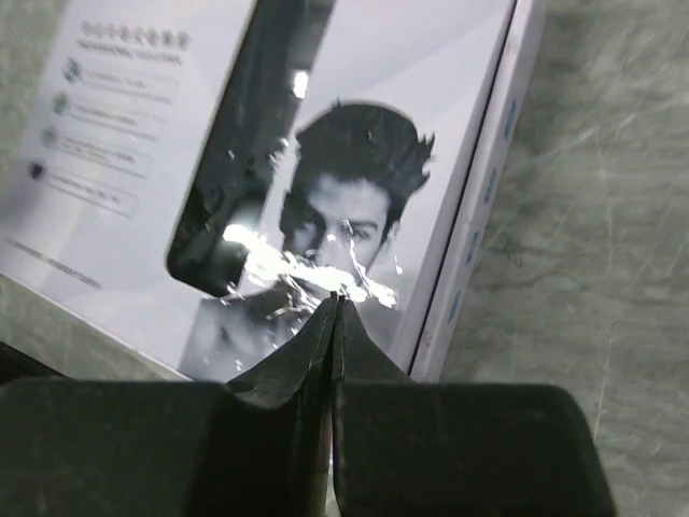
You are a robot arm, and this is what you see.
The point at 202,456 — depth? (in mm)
Its depth is about 32 mm.
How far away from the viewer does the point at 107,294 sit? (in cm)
About 20.7 cm.
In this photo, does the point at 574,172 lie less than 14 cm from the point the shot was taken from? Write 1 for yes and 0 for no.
0
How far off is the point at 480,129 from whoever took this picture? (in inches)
I'd say 6.4 in.
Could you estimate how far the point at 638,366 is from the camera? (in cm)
19.9 cm.
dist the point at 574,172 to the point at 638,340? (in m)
They're about 0.085 m apart.
